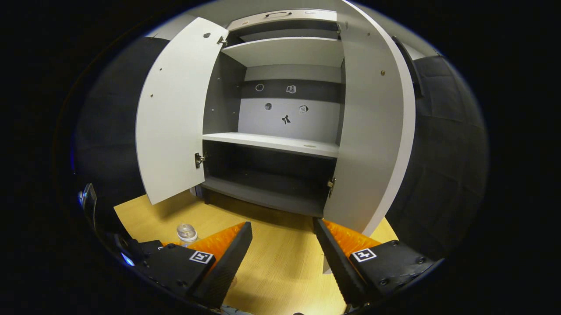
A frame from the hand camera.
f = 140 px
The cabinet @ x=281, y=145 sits 38 centimetres from the camera.
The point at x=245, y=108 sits 64 centimetres from the camera.
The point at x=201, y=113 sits 41 centimetres from the camera.
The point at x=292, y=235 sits 44 centimetres from the camera.
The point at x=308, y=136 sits 60 centimetres from the camera.
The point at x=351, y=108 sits 25 centimetres from the camera.
